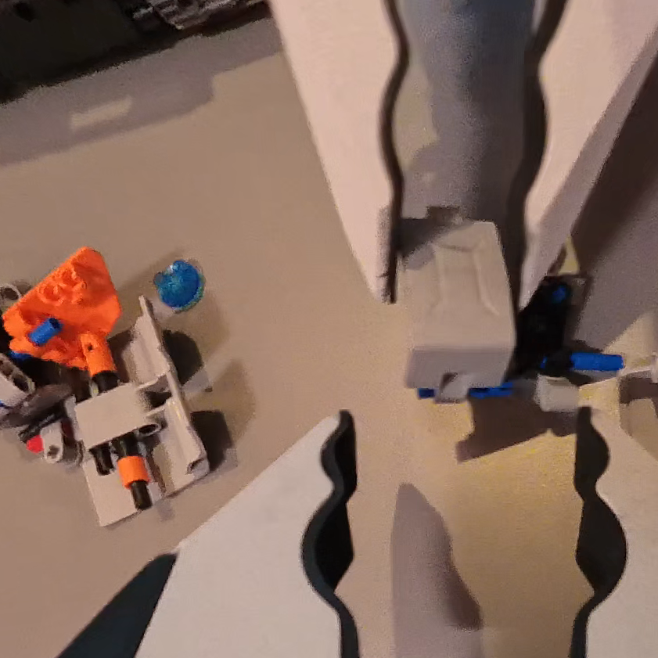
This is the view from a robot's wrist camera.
Which of the small grey plastic brick panel @ (461, 314) or the surface at (196, 475) is the shorter distance from the camera?
Answer:
small grey plastic brick panel @ (461, 314)
Report the point-to-point distance between the small grey plastic brick panel @ (461, 314) and the surface at (552, 446). Give it in meters. Number only.
Answer:
0.053
Where along the depth axis is the surface at (106, 545), counting from the camera? Give it in meters. Number only.
Answer:
0.215
I need to know: is the surface at (183, 442) over 0.4 m from the camera? Answer yes or no.
Answer:
No.
From the camera, how far is the surface at (602, 505)? Give it in meters. Number only.
Answer:
0.090
Report the depth value at the surface at (552, 446). Give it in meters. Number only.
Answer:
0.166
Is the surface at (583, 281) farther from the camera than the surface at (145, 35)? Answer yes or no.
Answer:
No.
how far between the surface at (196, 475) and the surface at (583, 281)
Give it in meters. Number only.
Answer:
0.132
